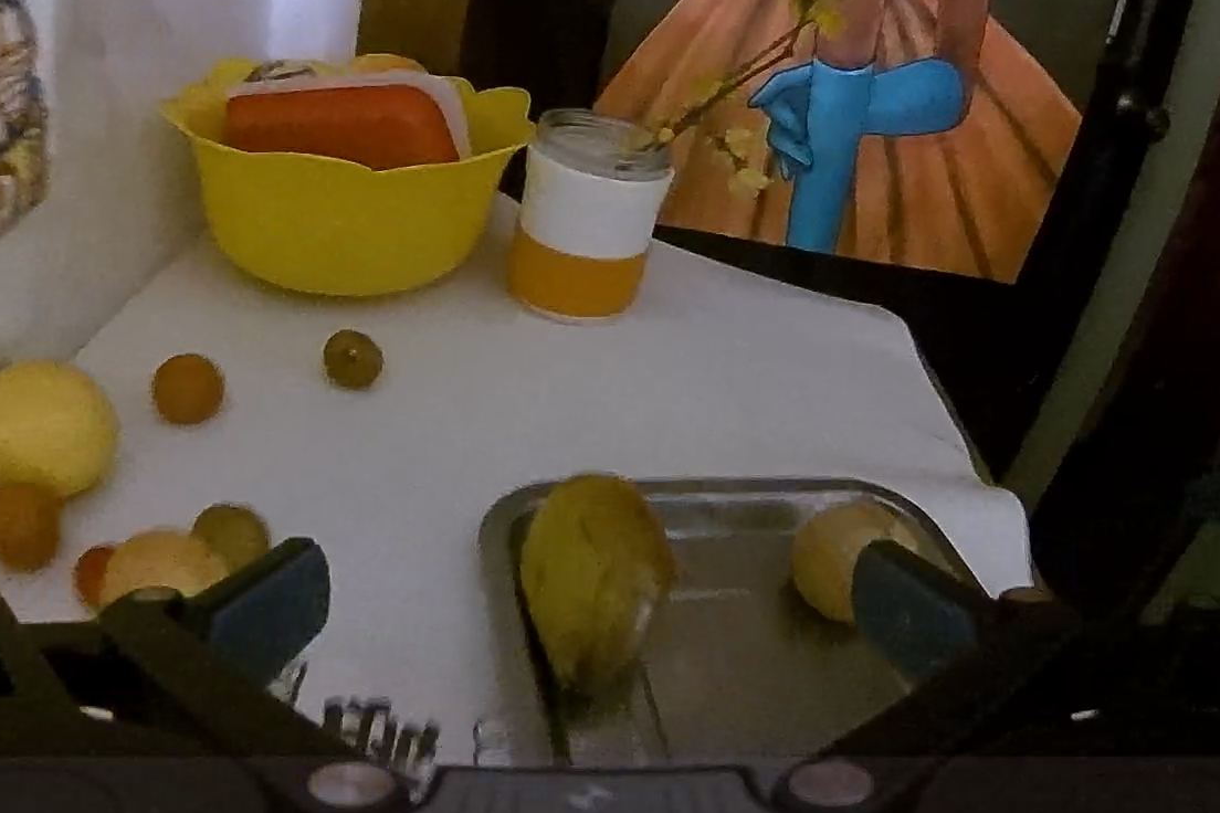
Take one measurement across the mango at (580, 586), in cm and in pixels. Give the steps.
Actual size ≈ 5.3 cm
Edges: (525, 609), (671, 550)
Size in pixels = √((671 − 525)² + (609 − 550)²) = 157 px
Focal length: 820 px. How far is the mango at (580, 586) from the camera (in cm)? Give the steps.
Distance from the camera = focal length × actual size / size in pixels = 820 × 5.3 / 157 = 27.7 cm
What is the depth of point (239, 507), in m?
0.27
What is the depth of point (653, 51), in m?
0.78
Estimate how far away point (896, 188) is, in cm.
88.8
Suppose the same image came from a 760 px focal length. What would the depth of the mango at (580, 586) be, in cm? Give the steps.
Distance from the camera = focal length × actual size / size in pixels = 760 × 5.3 / 157 = 25.7 cm
